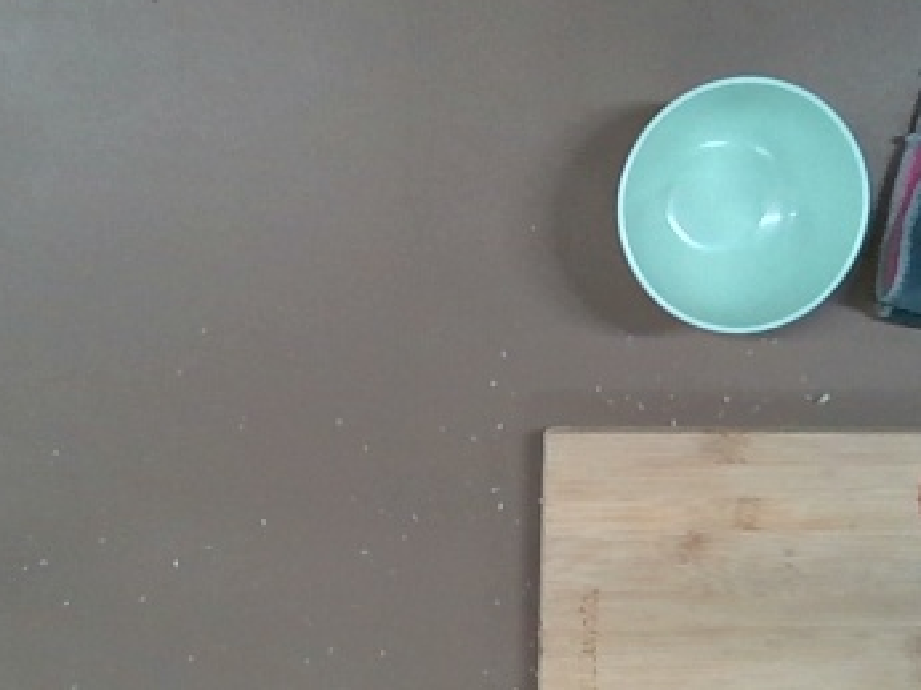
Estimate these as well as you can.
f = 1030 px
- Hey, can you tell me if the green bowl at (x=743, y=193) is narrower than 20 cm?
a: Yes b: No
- a: Yes
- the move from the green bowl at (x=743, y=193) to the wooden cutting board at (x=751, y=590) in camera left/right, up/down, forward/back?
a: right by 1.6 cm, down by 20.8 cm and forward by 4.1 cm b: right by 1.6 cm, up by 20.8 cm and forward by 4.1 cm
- a: right by 1.6 cm, down by 20.8 cm and forward by 4.1 cm
